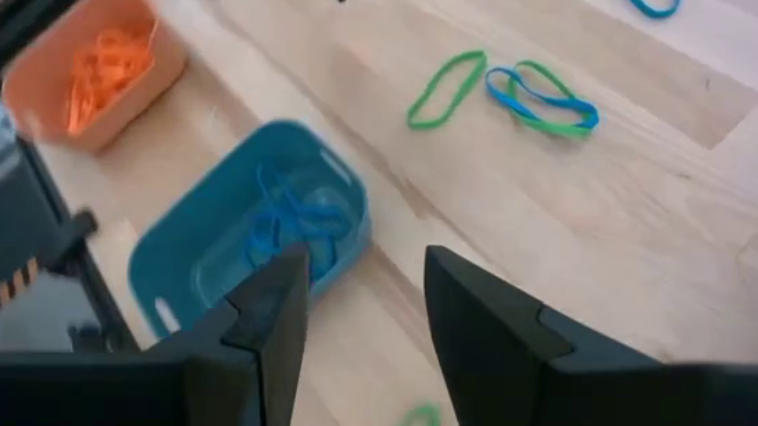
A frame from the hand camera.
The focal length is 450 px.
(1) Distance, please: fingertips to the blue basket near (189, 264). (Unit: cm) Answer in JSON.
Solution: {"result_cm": 25.5}
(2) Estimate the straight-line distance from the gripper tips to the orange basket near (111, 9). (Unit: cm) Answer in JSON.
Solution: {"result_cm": 41.6}
